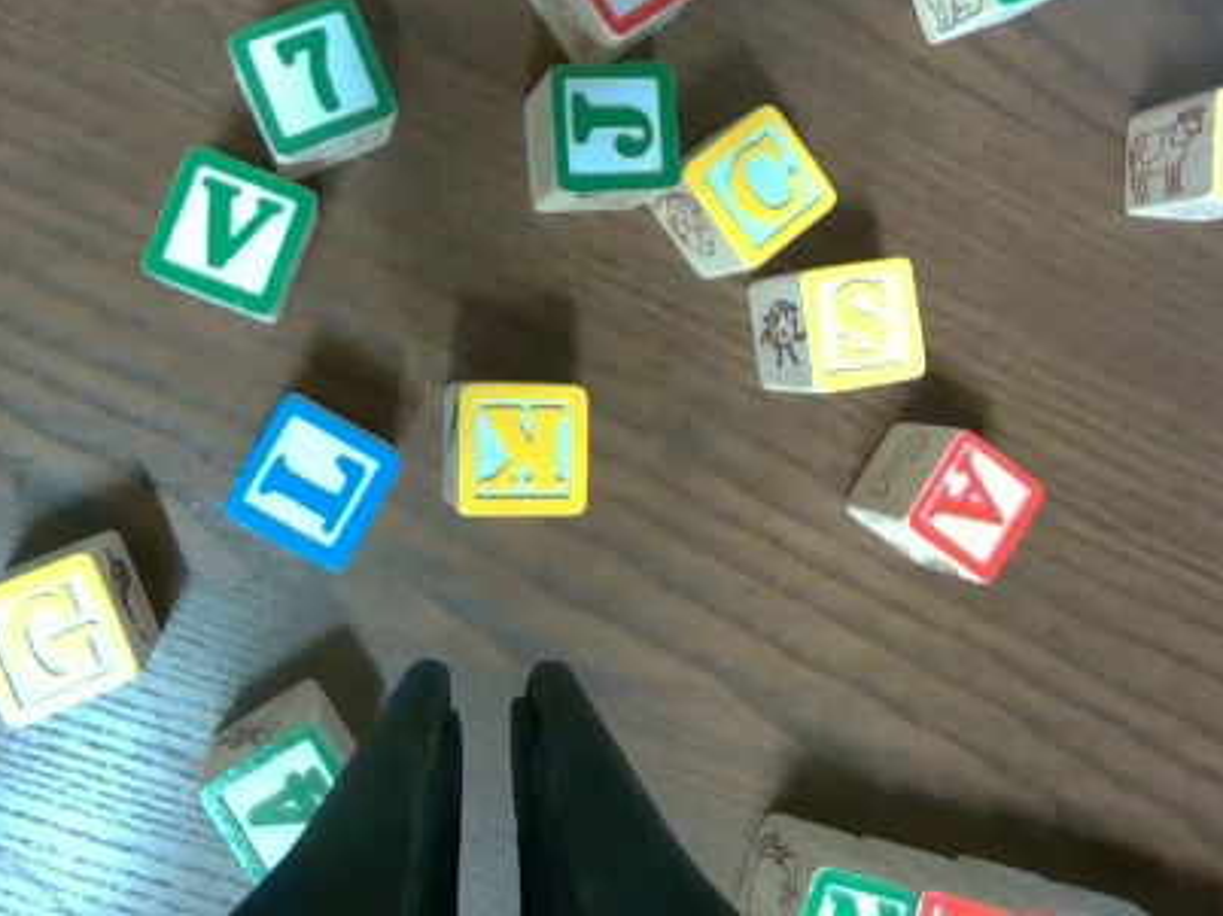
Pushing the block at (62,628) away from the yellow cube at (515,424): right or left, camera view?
left
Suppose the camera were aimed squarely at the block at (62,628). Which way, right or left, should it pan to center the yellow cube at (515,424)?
right
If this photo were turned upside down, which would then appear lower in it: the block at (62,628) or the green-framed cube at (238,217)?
the green-framed cube
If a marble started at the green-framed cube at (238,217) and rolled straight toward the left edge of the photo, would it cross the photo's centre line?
no
